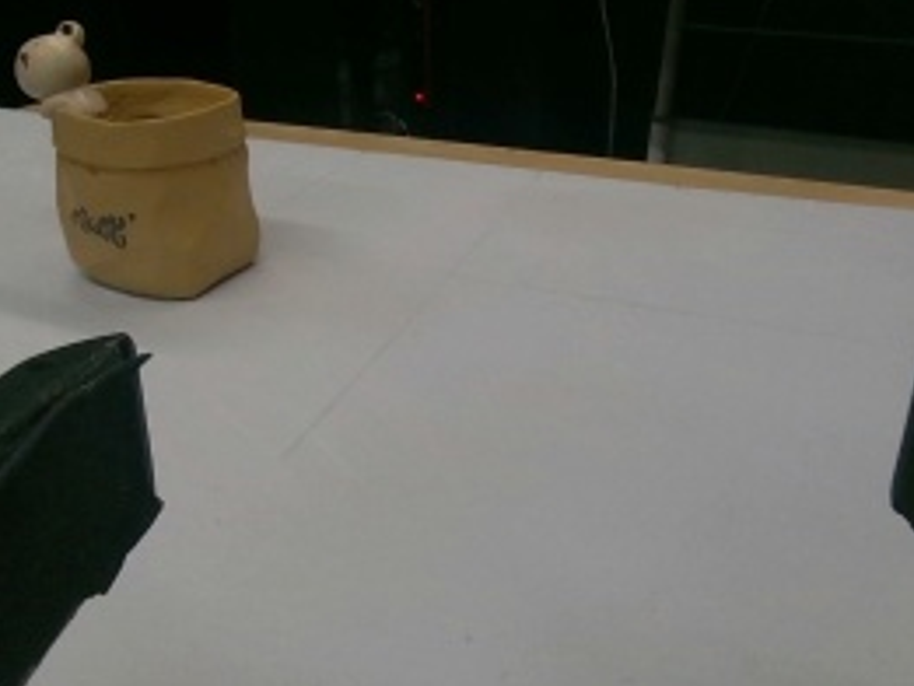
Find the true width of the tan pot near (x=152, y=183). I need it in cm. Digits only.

7.7

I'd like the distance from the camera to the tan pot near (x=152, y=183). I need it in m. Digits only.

0.295

